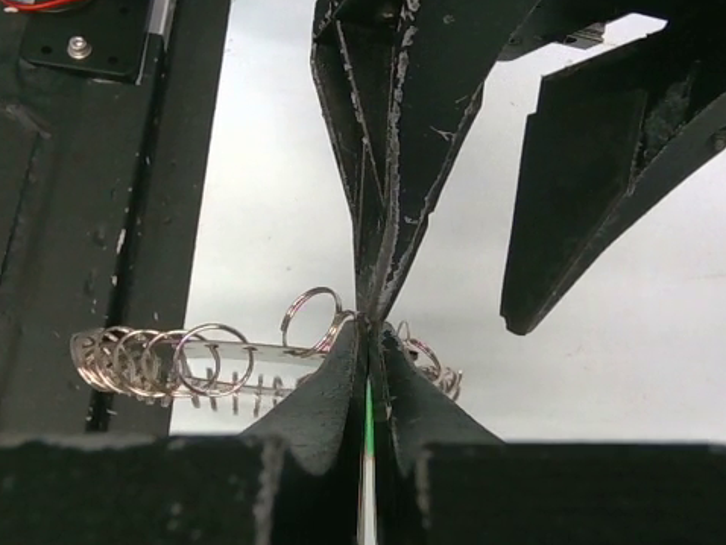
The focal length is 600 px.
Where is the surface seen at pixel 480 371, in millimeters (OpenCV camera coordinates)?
(75, 63, 378)

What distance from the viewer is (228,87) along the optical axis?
0.401 m

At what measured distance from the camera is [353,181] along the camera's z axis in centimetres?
17.3

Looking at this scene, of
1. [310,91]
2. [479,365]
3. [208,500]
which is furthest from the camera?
[310,91]

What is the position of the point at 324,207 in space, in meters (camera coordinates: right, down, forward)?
(-0.025, -0.043, 0.388)

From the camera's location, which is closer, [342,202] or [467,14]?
[467,14]

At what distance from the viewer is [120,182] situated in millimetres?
361

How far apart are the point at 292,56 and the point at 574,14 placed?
31.6cm

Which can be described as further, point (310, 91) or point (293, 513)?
point (310, 91)

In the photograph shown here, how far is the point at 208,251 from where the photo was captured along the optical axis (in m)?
0.364

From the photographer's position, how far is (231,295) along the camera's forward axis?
0.359m

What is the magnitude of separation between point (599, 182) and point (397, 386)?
0.271 feet

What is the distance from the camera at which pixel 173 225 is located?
0.365m

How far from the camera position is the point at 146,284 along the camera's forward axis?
1.150 feet

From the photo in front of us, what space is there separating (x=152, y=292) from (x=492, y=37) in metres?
0.292

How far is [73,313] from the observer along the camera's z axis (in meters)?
0.332

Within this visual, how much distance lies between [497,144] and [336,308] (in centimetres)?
17.6

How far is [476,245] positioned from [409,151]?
11.30 inches

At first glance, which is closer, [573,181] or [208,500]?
[208,500]

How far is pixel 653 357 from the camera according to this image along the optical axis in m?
0.408

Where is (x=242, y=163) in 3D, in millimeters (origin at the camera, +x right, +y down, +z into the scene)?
(-78, -71, 386)

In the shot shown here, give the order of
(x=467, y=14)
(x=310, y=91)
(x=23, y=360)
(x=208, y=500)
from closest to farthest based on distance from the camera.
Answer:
(x=208, y=500), (x=467, y=14), (x=23, y=360), (x=310, y=91)

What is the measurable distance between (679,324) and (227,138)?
1.121ft
